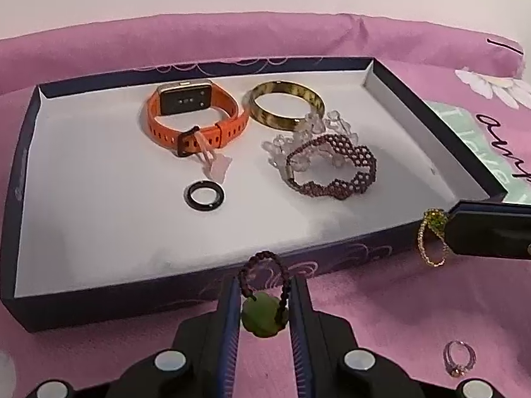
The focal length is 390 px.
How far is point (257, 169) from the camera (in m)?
0.254
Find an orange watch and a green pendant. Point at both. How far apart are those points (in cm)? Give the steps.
Orange watch: at (185, 96), depth ≈ 28.0 cm
Green pendant: at (259, 312), depth ≈ 12.0 cm
Difference across the image ≈ 12.2 cm
Depth difference = 28.0 - 12.0 = 16.0 cm
Total distance = sqrt(difference across the image^2 + depth difference^2) = sqrt(12.2^2 + 16.0^2) = 20.1 cm
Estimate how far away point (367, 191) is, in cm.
25.4
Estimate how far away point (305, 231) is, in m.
0.223
